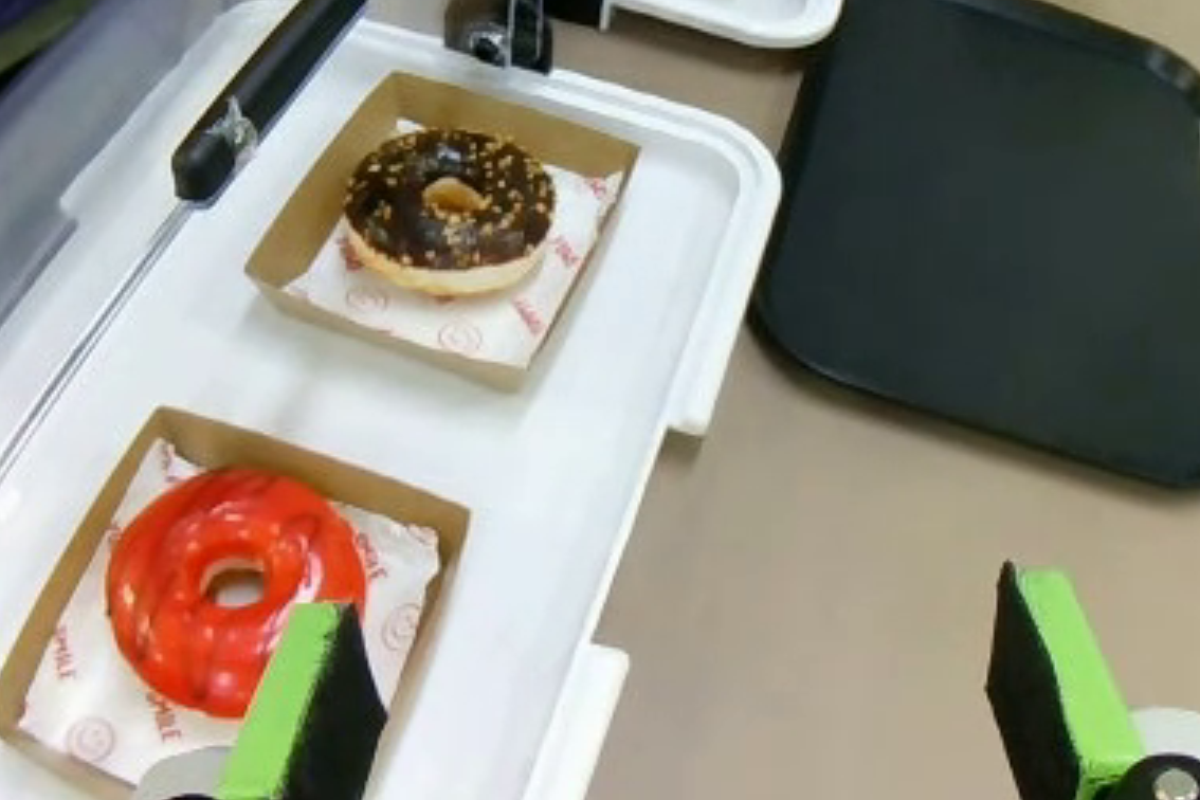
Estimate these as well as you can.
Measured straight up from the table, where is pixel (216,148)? approximately 20.3 cm
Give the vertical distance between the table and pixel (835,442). approximately 0.0 cm
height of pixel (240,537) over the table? approximately 4.2 cm
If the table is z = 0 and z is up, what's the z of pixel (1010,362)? approximately 0.0 cm
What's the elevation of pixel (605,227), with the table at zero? approximately 1.7 cm
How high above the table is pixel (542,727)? approximately 1.6 cm
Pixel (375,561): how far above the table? approximately 2.6 cm
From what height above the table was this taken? approximately 40.1 cm
